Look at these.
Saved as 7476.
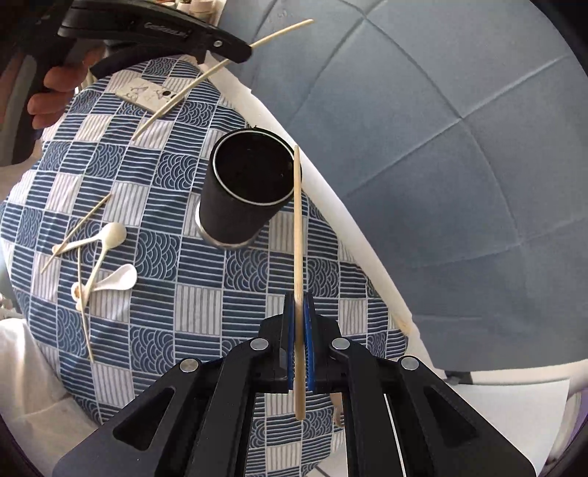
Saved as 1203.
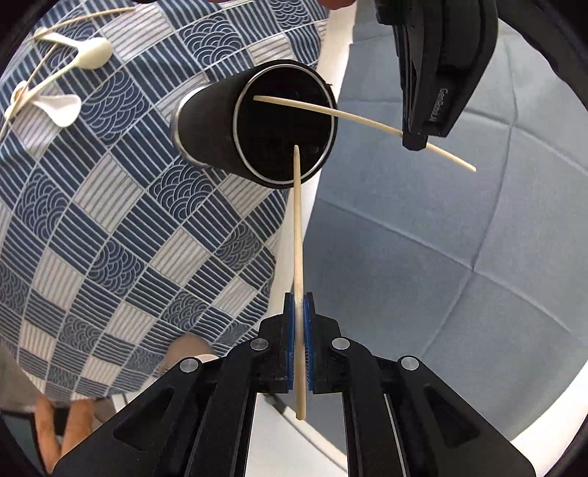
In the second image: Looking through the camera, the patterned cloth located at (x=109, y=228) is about 0.216 m away.
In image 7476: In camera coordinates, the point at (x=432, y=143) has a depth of 0.259 m.
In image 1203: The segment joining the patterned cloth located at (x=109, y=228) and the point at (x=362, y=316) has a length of 0.407 m.
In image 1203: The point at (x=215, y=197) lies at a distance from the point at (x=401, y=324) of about 0.339 m.
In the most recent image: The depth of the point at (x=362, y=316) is 0.364 m.
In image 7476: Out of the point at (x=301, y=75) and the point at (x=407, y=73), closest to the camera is the point at (x=407, y=73).
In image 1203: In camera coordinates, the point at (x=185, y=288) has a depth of 0.332 m.
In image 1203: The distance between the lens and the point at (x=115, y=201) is 0.209 m.
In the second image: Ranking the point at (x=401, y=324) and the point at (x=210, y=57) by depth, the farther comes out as the point at (x=401, y=324).
